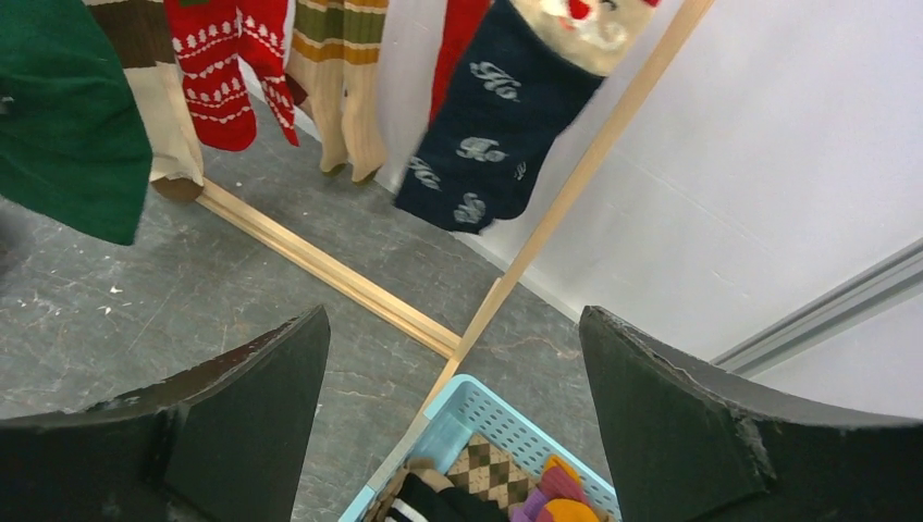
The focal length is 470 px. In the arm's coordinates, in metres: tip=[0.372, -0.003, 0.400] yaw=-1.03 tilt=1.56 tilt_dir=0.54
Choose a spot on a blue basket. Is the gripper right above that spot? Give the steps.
Blue basket: pixel (466, 412)
Spot straight below the gripper: below the image
Offset right in the image: about 0.128 m
Offset up in the image: about 0.112 m
Image right, in the arm's axes = (cos(yaw), sin(yaw)) = (cos(-1.03), sin(-1.03)) = (0.515, -0.857)
Image up, in the arm's axes = (-sin(yaw), cos(yaw)) = (0.857, 0.515)
Move = offset right * image right + offset up * image up = 0.128 * (0.515, -0.857) + 0.112 * (0.857, 0.515) = (0.162, -0.052) m
Goal = tip + move = (0.372, -0.003) + (0.162, -0.052) = (0.534, -0.055) m
Length of the move = sqrt(0.162^2 + (-0.052)^2) = 0.170 m
Lined up (within 0.02 m)? 0.170 >= 0.02, so no
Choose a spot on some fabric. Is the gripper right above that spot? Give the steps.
Fabric: pixel (337, 26)
Spot straight below the gripper: below the image
Offset right in the image: about -0.087 m
Offset up in the image: about 0.401 m
Image right, in the arm's axes = (cos(yaw), sin(yaw)) = (cos(-1.03), sin(-1.03)) = (0.515, -0.857)
Image up, in the arm's axes = (-sin(yaw), cos(yaw)) = (0.857, 0.515)
Move = offset right * image right + offset up * image up = -0.087 * (0.515, -0.857) + 0.401 * (0.857, 0.515) = (0.299, 0.281) m
Goal = tip + move = (0.372, -0.003) + (0.299, 0.281) = (0.671, 0.278) m
Length of the move = sqrt(0.299^2 + 0.281^2) = 0.410 m
Lined up (within 0.02 m)? 0.410 >= 0.02, so no
